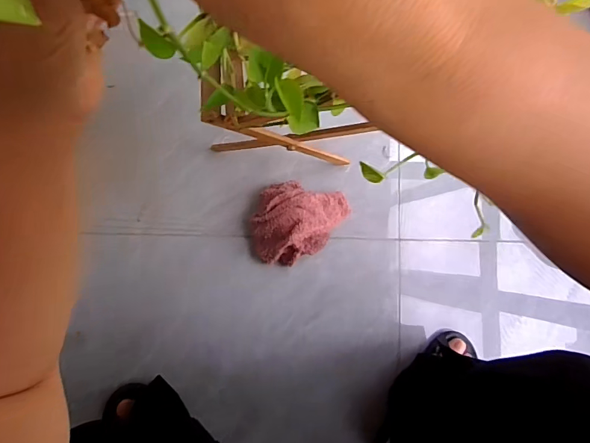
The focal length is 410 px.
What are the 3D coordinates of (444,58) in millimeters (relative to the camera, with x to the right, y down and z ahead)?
(37, -40, 101)

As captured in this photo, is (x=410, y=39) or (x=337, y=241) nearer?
(x=410, y=39)

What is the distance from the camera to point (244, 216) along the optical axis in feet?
2.305

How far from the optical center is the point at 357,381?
2.369ft

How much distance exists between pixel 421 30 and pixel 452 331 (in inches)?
28.60

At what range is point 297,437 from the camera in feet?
2.315

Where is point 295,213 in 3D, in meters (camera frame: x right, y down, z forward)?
(0.000, -0.012, 0.635)

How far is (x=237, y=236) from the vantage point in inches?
27.47

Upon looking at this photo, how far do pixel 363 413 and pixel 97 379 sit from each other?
45.2 cm

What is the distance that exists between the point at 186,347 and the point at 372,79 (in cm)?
64.2

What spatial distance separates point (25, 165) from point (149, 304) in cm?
52.0

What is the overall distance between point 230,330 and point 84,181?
33.7 centimetres

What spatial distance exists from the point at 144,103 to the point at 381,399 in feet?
2.153

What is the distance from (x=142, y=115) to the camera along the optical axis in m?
0.685

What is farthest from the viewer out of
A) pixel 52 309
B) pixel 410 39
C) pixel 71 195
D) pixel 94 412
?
pixel 94 412

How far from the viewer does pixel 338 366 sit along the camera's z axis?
71.7cm

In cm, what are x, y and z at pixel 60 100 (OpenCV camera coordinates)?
(-9.5, -4.9, 16.5)

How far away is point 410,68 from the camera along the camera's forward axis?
103mm

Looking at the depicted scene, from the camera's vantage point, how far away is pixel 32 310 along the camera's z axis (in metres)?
0.242

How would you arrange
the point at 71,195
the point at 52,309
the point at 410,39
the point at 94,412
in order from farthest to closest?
the point at 94,412, the point at 52,309, the point at 71,195, the point at 410,39

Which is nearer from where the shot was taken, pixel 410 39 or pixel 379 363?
pixel 410 39

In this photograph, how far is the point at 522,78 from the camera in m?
0.107

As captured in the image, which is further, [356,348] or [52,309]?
[356,348]
